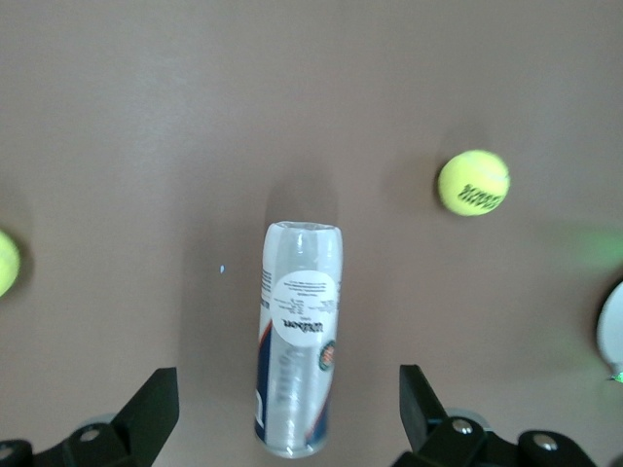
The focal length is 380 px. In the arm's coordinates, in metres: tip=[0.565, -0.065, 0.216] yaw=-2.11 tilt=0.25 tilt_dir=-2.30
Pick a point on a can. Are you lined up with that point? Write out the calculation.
Can: at (299, 350)
Where the gripper would land: (246, 259)
Error right in the picture ≈ 0.039 m
Error up in the picture ≈ -0.072 m
Picture right, in the arm's axes = (cos(yaw), sin(yaw)) = (cos(-2.11), sin(-2.11)) = (-0.513, -0.858)
Picture up, in the arm's axes = (-sin(yaw), cos(yaw)) = (0.858, -0.513)
Move = error right × picture right + error up × picture up = 0.039 × (-0.513, -0.858) + (-0.072) × (0.858, -0.513) = (-0.082, 0.003) m
New position = tip + move = (0.565, -0.065) + (-0.082, 0.003) = (0.483, -0.062) m
Distance to move = √((-0.082)² + 0.003²) = 0.082 m
Lined up (within 0.02 m)? 0.082 ≥ 0.02, so no
